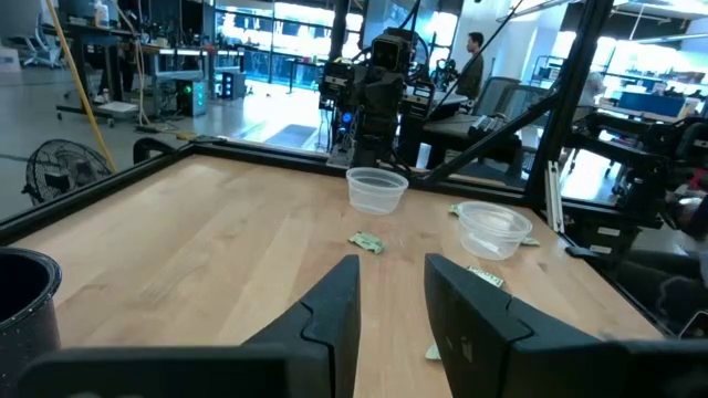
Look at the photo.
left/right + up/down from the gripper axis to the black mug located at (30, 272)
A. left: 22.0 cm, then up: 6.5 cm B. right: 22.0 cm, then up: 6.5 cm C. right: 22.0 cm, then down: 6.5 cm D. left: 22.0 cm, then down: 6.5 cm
D. left: 22.0 cm, then down: 6.5 cm
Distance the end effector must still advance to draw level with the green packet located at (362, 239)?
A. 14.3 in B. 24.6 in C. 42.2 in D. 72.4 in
A. 14.3 in
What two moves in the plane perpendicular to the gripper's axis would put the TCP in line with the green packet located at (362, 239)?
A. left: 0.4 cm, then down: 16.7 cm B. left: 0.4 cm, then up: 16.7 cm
A. left: 0.4 cm, then down: 16.7 cm
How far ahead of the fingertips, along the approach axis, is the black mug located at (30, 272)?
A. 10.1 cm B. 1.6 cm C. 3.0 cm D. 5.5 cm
A. 10.1 cm
